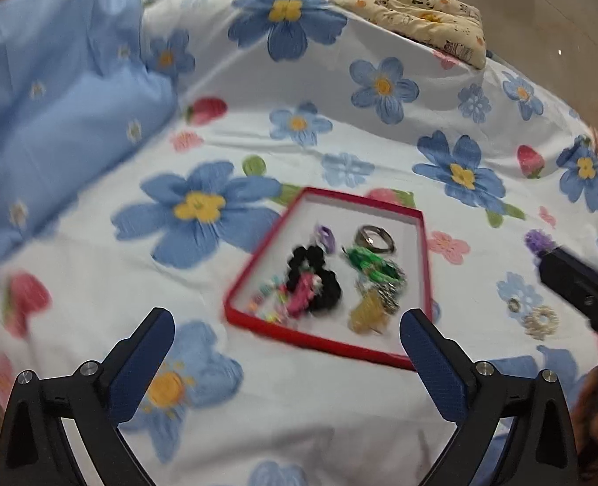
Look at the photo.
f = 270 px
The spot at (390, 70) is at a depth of 52.6 centimetres.
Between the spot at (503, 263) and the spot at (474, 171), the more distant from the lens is the spot at (474, 171).
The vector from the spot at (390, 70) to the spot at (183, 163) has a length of 52.1 centimetres.
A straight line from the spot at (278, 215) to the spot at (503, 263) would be 39.6 centimetres long.
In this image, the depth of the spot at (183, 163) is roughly 50.0 centimetres.
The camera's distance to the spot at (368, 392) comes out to 18.1 centimetres.
